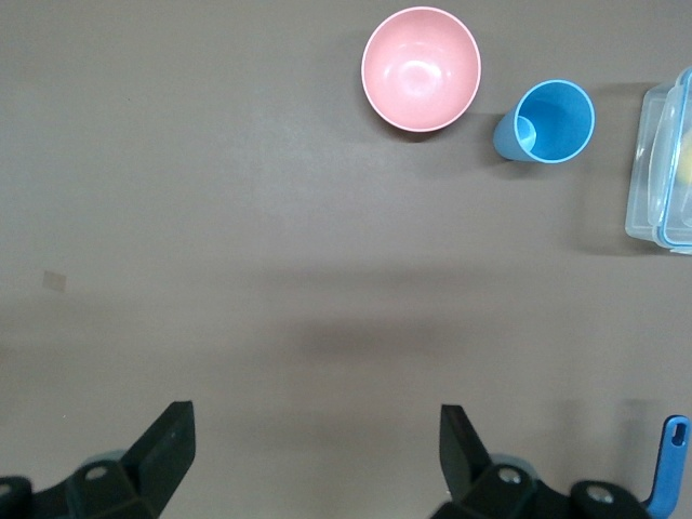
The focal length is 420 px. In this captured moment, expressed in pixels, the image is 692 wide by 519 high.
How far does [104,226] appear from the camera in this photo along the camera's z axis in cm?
54.8

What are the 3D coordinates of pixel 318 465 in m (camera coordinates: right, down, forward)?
(-0.043, 0.291, 0.594)

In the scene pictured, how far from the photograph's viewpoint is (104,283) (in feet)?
1.832

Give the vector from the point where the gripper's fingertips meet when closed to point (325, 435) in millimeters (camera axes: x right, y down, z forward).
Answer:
(-21, 185, 424)

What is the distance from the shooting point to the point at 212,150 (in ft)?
1.757

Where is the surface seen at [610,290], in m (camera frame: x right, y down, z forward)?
(0.353, 0.039, 0.560)

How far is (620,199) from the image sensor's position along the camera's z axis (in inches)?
21.41

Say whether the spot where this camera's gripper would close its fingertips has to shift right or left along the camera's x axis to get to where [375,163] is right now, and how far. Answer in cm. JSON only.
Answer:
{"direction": "right", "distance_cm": 4.5}

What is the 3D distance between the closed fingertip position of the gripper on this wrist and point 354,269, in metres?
0.396

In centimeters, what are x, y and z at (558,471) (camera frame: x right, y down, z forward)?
(30.1, 30.2, 59.4)

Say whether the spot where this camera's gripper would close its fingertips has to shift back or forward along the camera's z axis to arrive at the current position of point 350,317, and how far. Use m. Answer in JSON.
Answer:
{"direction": "forward", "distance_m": 0.401}

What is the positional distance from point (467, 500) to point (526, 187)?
0.513 meters

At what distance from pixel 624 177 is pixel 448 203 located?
9.15 inches

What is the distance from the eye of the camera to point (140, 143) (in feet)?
1.753

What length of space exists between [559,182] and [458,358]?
268mm

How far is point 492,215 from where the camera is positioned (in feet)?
1.794

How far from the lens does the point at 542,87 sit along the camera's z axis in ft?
1.410

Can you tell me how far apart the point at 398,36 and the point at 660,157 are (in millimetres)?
333

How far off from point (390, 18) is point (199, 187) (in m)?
0.308

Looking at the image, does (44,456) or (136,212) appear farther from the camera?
(44,456)

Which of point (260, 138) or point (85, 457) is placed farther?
point (85, 457)

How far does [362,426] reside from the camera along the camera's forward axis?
0.586 meters

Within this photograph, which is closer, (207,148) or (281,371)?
(207,148)

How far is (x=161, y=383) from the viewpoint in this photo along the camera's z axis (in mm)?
577

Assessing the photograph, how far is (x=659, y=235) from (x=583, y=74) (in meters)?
0.220
